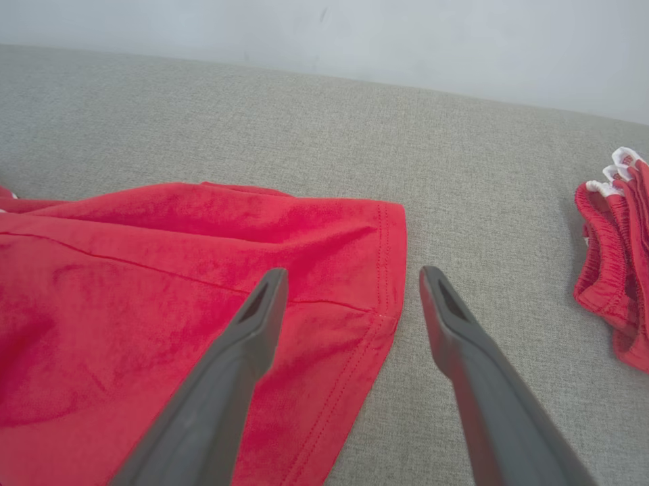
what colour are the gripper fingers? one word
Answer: Grey
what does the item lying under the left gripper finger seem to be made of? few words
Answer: Soft woven or knit fabric
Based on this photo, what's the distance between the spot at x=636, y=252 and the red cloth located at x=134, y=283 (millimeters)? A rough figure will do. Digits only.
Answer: 287
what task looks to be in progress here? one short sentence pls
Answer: The gripper seems to be handling or folding garments on a flat surface.
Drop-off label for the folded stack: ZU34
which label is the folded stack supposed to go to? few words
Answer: ZU34
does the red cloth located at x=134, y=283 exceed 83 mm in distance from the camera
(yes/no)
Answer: yes
